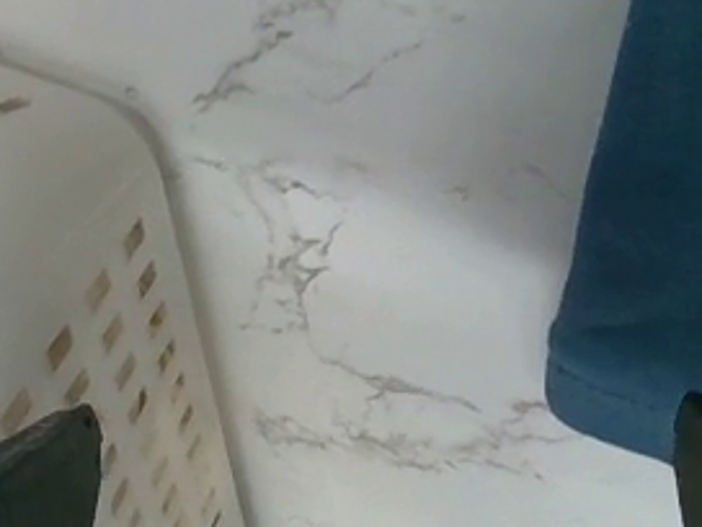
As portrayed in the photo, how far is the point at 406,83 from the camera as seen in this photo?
15.8 centimetres

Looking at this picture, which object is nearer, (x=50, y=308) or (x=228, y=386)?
(x=50, y=308)

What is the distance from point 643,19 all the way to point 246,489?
0.622 ft

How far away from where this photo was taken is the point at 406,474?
0.753ft

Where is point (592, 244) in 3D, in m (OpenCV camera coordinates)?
(0.037, -0.003, 0.154)

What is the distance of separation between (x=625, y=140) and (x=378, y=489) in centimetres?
12.7

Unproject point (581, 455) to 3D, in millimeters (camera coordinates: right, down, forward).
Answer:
(44, 37, 191)

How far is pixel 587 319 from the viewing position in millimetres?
164

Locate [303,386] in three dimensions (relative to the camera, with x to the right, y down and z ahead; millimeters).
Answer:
(-11, 28, 230)

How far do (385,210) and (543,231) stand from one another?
3.0cm

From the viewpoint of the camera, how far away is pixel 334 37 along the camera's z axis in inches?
6.29

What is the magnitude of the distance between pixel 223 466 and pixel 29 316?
0.369 feet

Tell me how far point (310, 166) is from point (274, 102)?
13mm

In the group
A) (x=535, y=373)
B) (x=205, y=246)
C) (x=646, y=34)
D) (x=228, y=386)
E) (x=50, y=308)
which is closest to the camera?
(x=646, y=34)

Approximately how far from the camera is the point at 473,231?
0.170 metres

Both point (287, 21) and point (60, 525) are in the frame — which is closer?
point (60, 525)

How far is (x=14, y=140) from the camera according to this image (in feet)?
0.563

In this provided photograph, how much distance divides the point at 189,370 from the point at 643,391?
0.338 ft

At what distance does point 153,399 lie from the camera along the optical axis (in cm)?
20.6

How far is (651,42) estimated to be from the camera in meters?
0.130

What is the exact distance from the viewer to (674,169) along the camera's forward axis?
0.457 feet

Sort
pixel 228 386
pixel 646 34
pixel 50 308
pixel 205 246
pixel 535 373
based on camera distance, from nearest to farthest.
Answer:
pixel 646 34 → pixel 50 308 → pixel 535 373 → pixel 205 246 → pixel 228 386

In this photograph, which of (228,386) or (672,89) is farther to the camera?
(228,386)
